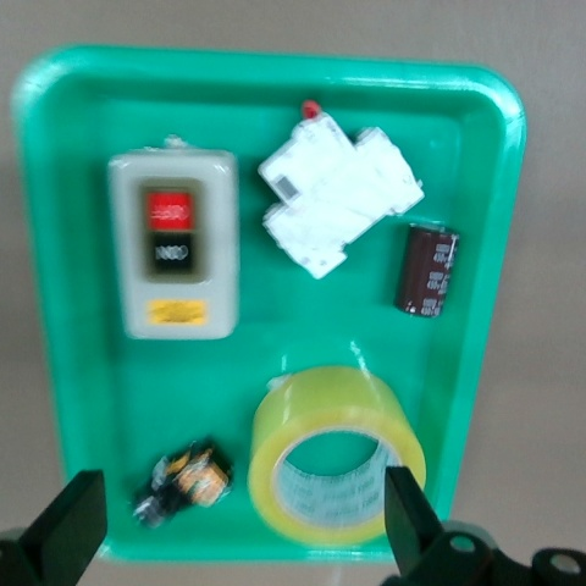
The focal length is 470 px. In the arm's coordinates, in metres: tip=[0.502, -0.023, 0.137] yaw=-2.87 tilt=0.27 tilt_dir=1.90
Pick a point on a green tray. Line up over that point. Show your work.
Green tray: at (90, 104)
Spot straight below the gripper: (256, 313)
Offset right in the image ≈ -0.085 m
Offset up in the image ≈ 0.126 m
Image right, in the arm's axes = (cos(yaw), sin(yaw)) = (cos(-2.87), sin(-2.87)) = (-0.963, -0.268)
Image up, in the arm's axes = (-sin(yaw), cos(yaw)) = (0.268, -0.963)
Move = offset right * image right + offset up * image up = -0.085 * (-0.963, -0.268) + 0.126 * (0.268, -0.963) = (0.116, -0.099) m
Goal = tip + move = (0.502, -0.023) + (0.116, -0.099) = (0.618, -0.122) m
Length of the move = sqrt(0.116^2 + (-0.099)^2) = 0.153 m
Lined up already (within 0.02 m)? 0.153 >= 0.02, so no
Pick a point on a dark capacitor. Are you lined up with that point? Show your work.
Dark capacitor: at (432, 247)
Spot straight below the gripper: (256, 313)
Offset right in the image ≈ 0.101 m
Offset up in the image ≈ 0.048 m
Image right, in the arm's axes = (cos(yaw), sin(yaw)) = (cos(-2.87), sin(-2.87)) = (-0.963, -0.268)
Image up, in the arm's axes = (-sin(yaw), cos(yaw)) = (0.268, -0.963)
Move = offset right * image right + offset up * image up = 0.101 * (-0.963, -0.268) + 0.048 * (0.268, -0.963) = (-0.084, -0.073) m
Goal = tip + move = (0.502, -0.023) + (-0.084, -0.073) = (0.418, -0.096) m
Length of the move = sqrt((-0.084)^2 + (-0.073)^2) = 0.111 m
Lined up (within 0.02 m)? 0.111 >= 0.02, so no
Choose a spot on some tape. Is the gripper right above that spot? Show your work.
Tape: at (315, 509)
Spot straight below the gripper: (256, 313)
Offset right in the image ≈ 0.036 m
Offset up in the image ≈ -0.133 m
Image right, in the arm's axes = (cos(yaw), sin(yaw)) = (cos(-2.87), sin(-2.87)) = (-0.963, -0.268)
Image up, in the arm's axes = (-sin(yaw), cos(yaw)) = (0.268, -0.963)
Move = offset right * image right + offset up * image up = 0.036 * (-0.963, -0.268) + (-0.133) * (0.268, -0.963) = (-0.070, 0.118) m
Goal = tip + move = (0.502, -0.023) + (-0.070, 0.118) = (0.432, 0.095) m
Length of the move = sqrt((-0.070)^2 + 0.118^2) = 0.137 m
Lined up (within 0.02 m)? 0.137 >= 0.02, so no
